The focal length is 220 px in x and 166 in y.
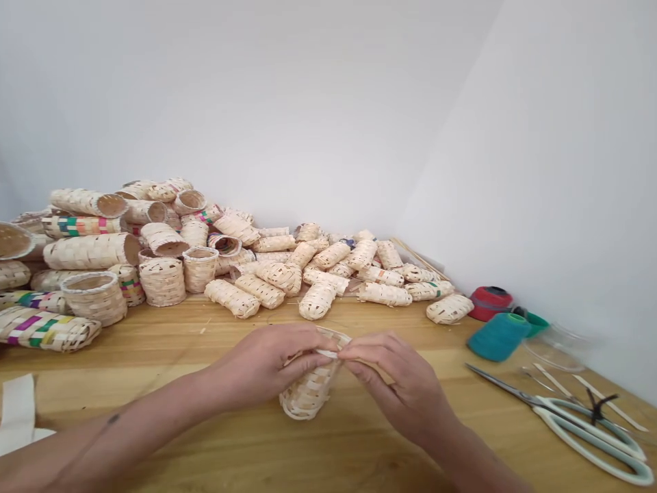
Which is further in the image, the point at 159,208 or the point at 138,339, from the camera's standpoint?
the point at 159,208

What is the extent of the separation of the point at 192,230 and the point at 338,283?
0.369 m

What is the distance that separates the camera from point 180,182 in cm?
49.6

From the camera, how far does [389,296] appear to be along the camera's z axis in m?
0.499

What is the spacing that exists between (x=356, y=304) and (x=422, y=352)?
0.159 metres

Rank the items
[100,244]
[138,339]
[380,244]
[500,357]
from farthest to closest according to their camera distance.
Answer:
[380,244]
[500,357]
[100,244]
[138,339]

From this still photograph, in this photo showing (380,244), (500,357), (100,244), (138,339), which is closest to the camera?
(138,339)

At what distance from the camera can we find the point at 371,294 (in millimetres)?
498

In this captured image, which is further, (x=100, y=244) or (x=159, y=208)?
(x=159, y=208)

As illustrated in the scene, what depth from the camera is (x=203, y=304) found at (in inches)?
15.31

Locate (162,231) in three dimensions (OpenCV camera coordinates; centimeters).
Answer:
(-31.7, -3.7, 37.1)

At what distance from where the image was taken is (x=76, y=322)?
24.3 cm

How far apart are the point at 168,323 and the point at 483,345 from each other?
534 millimetres

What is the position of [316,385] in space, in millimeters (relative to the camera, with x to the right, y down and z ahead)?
(-14, 196, 228)

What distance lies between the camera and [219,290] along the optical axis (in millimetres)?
382

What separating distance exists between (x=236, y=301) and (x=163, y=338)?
12.7 cm

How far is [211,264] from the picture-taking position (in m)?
0.400

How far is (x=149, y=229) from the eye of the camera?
374 millimetres

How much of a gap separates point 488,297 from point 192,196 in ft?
2.503

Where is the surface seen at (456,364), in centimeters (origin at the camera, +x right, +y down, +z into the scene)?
(20.4, 25.7, 38.7)

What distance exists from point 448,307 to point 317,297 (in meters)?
0.275

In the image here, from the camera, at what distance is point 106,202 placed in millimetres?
374
